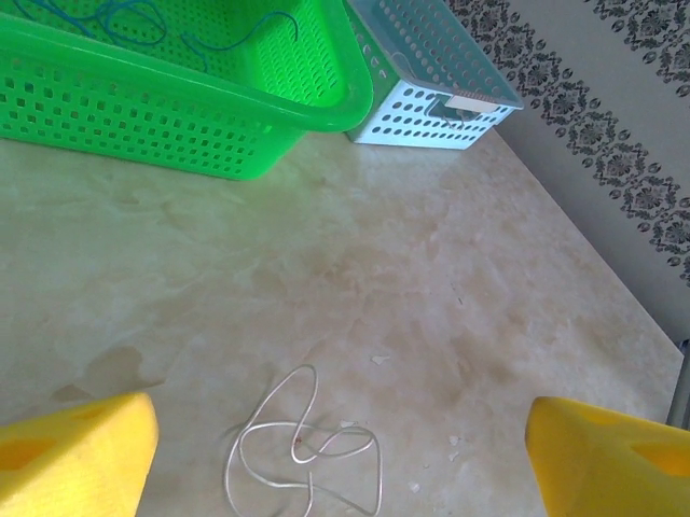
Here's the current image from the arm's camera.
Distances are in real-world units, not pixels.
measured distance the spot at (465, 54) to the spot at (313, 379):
442 millimetres
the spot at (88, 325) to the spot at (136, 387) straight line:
38 millimetres
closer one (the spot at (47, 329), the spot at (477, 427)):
the spot at (47, 329)
